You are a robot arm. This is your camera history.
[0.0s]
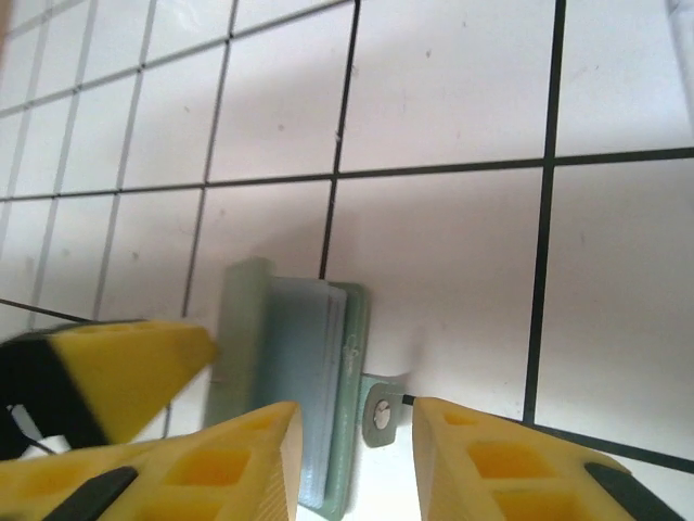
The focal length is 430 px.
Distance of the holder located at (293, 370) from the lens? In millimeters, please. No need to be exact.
191 mm
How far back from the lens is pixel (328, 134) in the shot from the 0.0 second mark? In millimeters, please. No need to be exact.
224 mm
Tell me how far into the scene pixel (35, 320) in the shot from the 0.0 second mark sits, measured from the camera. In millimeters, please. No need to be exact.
365 mm
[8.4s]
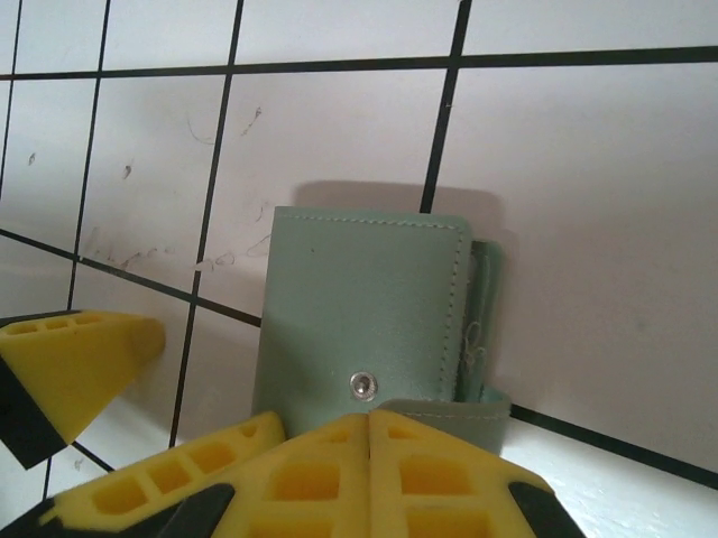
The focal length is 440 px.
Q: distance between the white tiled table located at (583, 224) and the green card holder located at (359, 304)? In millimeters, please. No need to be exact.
66 mm
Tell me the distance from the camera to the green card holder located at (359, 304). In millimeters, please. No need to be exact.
131 mm
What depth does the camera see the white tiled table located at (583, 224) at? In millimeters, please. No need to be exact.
119 mm
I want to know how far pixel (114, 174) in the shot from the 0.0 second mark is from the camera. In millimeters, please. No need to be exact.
331 mm
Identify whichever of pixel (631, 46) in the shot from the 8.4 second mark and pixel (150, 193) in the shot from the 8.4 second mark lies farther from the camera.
pixel (150, 193) in the shot from the 8.4 second mark
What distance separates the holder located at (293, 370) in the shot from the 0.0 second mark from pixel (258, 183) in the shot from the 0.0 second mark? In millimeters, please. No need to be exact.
112 mm
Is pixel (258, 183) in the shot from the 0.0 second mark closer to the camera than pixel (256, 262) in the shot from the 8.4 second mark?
no
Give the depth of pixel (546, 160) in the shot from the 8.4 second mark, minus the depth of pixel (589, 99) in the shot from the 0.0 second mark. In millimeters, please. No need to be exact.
-36 mm
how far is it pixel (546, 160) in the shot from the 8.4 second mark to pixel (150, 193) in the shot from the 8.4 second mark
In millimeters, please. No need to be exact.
177 mm
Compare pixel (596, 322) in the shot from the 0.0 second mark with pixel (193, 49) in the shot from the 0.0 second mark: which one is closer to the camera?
pixel (596, 322) in the shot from the 0.0 second mark
